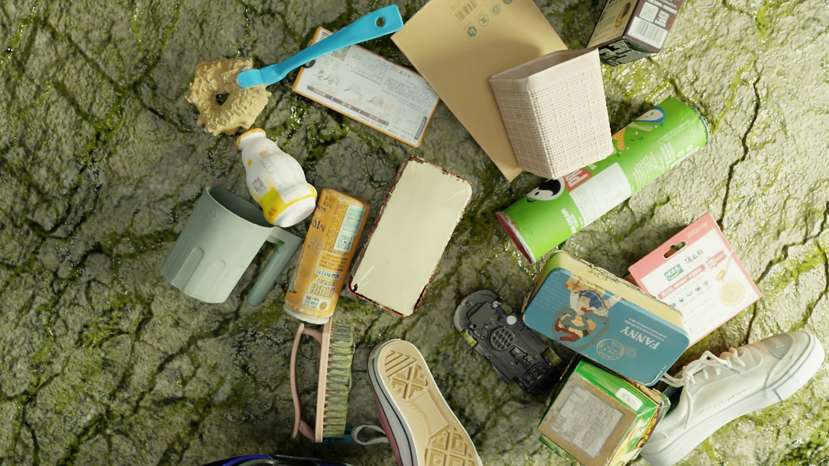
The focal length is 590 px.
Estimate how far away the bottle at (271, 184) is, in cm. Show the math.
Edges: (245, 131), (301, 220)
Physical size across the view ≈ 11.5 cm
Size in pixels = √((301 − 245)² + (220 − 131)²) = 105 px
Depth = focal length × physical size / size in pixels = 590 × 11.5 / 105 = 64.6 cm
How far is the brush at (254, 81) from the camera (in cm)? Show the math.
Edges: (188, 93), (400, 29)
Physical size across the view ≈ 23.1 cm
Size in pixels = √((400 − 188)² + (93 − 29)²) = 221 px
Depth = focal length × physical size / size in pixels = 590 × 23.1 / 221 = 61.7 cm
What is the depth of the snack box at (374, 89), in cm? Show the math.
Edges: (299, 69), (426, 128)
Physical size across the view ≈ 15.5 cm
Size in pixels = √((426 − 299)² + (128 − 69)²) = 140 px
Depth = focal length × physical size / size in pixels = 590 × 15.5 / 140 = 65.3 cm
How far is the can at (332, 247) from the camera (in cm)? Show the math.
Edges: (347, 194), (302, 321)
Physical size across the view ≈ 15.2 cm
Size in pixels = √((347 − 302)² + (321 − 194)²) = 135 px
Depth = focal length × physical size / size in pixels = 590 × 15.2 / 135 = 66.4 cm
